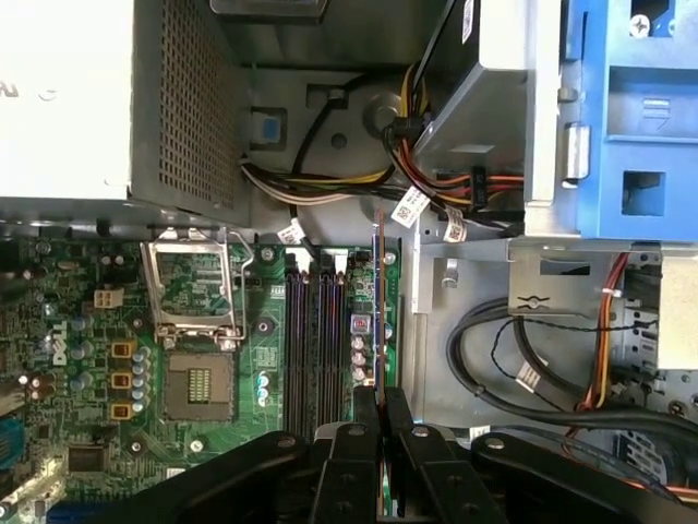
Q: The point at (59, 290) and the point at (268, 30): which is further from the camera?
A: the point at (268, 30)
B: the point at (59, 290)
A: B
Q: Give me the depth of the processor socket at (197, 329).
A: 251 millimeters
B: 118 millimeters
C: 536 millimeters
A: A
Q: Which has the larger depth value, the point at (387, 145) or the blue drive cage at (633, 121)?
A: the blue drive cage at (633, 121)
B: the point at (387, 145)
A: B
